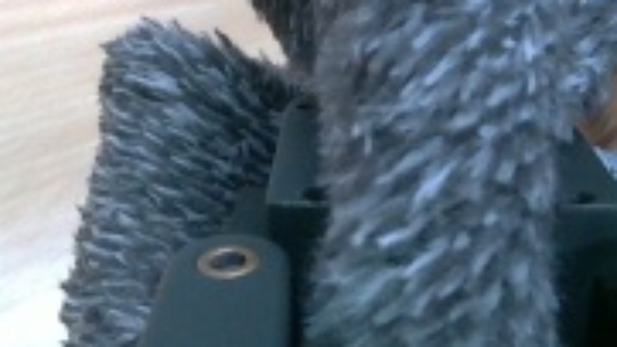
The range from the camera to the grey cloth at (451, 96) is 71 mm.
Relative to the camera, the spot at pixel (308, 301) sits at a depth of 77 mm.
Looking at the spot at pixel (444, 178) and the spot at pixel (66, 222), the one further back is the spot at pixel (66, 222).
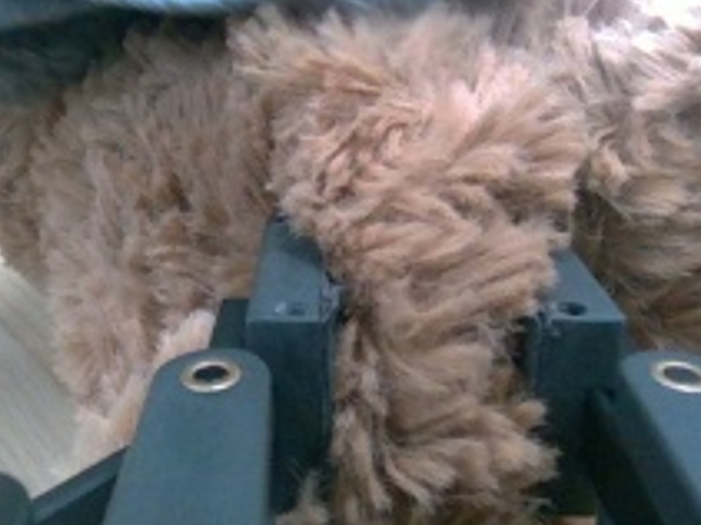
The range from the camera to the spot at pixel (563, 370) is 79 mm.
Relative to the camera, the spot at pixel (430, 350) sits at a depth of 81 mm.
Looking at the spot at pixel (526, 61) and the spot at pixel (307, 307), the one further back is the spot at pixel (526, 61).
